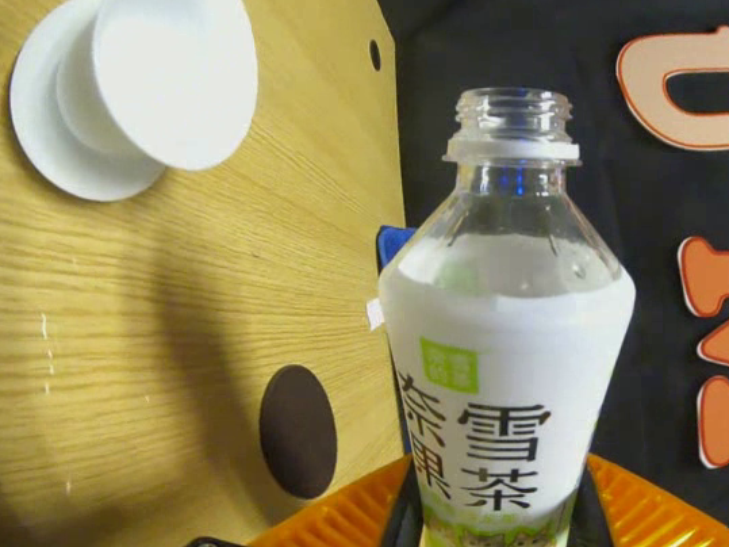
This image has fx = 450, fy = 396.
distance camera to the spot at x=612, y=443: 371 mm.
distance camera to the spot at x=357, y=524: 95 mm.
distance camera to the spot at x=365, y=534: 90 mm.
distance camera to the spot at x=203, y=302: 223 mm.
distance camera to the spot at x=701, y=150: 373 mm.
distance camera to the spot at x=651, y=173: 398 mm.
